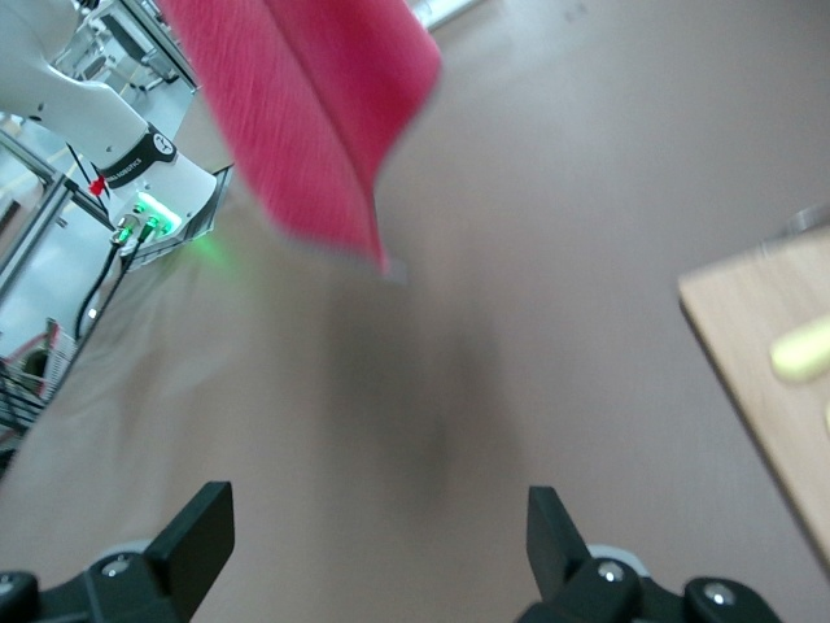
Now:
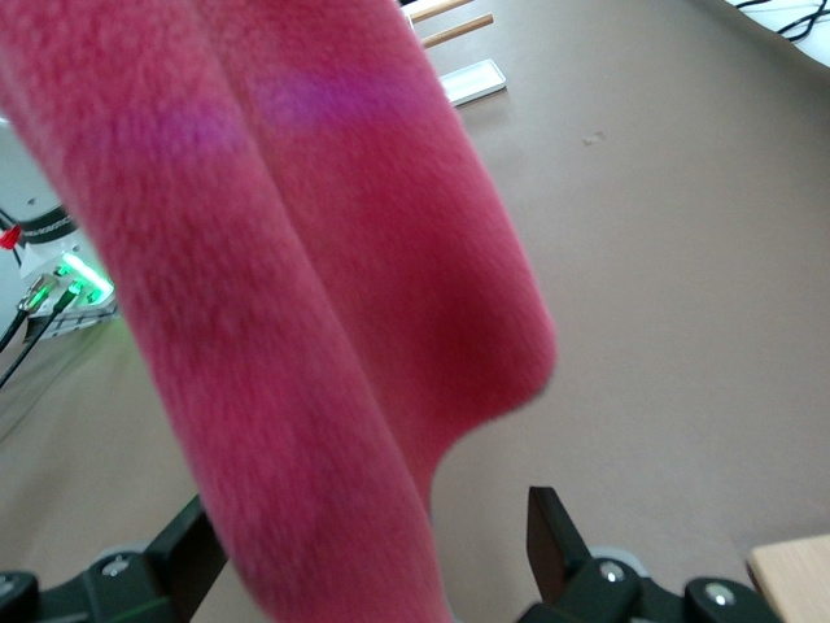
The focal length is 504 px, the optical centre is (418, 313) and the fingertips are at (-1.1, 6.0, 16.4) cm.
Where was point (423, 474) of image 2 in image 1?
[367, 180]
